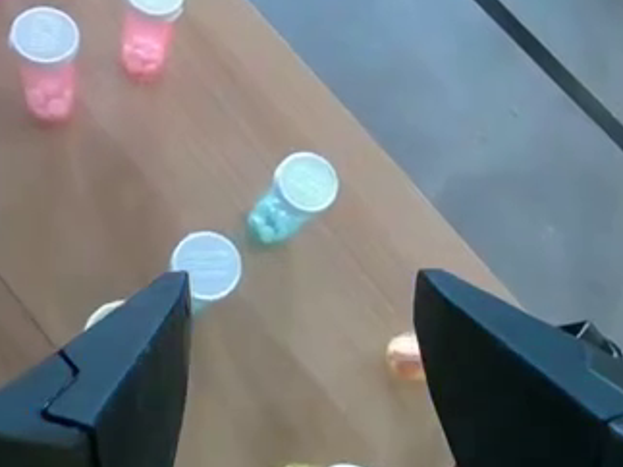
**Who's farther from the camera here, point (483,431) or point (510,60)? Reply in plain English.**
Probably point (510,60).

**Estimate the camera's range to point (174,222). Round it. Reply in plain English.**
1 foot, roughly.

**For this image, determine the depth of point (610,257). Round it. Reply in plain English.**
Approximately 6 feet.

**Depth difference? point (481,10) vs. point (568,421). Round it. Reply in plain English.**
Close to 6 feet.

**Please report the distance between the lens and point (550,273). Round it. Reply in plain English.**
The depth is 5 feet.

**How much distance lies between point (568,421) and point (610,257), point to point? Round it. Reply in plain English.**
approx 6 feet

**what is distance between point (174,222) and point (510,60)
Round it. Reply in plain English.**
About 5 feet apart.

